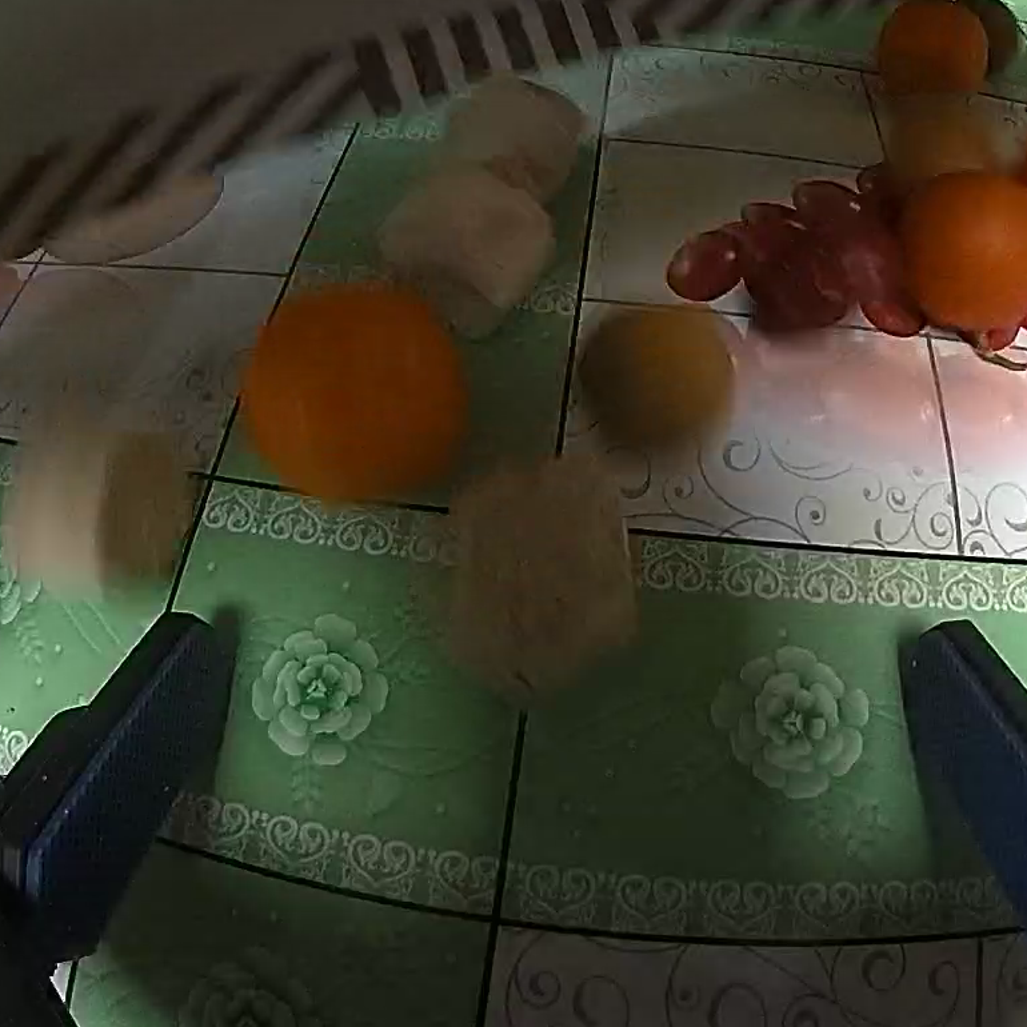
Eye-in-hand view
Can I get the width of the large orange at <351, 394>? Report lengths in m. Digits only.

0.034

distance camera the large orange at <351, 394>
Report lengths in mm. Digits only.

111

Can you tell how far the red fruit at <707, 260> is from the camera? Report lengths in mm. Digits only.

159

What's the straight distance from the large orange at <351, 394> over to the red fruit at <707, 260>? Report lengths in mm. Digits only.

79

